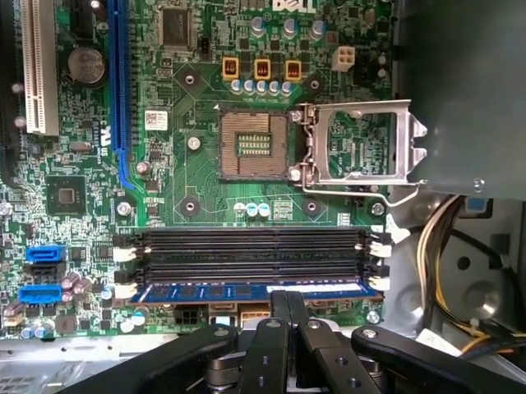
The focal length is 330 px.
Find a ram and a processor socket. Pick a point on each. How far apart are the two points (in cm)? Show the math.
Ram: pixel (213, 291), depth ~ 18.0 cm
Processor socket: pixel (251, 144), depth ~ 19.7 cm
Offset across the image ~ 8.7 cm
Depth offset = 19.7 - 18.0 = 1.7 cm
Straight-line distance = sqrt(offset across the image**2 + depth offset**2) = sqrt(8.7**2 + 1.7**2) = 8.9 cm
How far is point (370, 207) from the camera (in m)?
0.209
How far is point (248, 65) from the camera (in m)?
0.193
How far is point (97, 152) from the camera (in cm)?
19.0
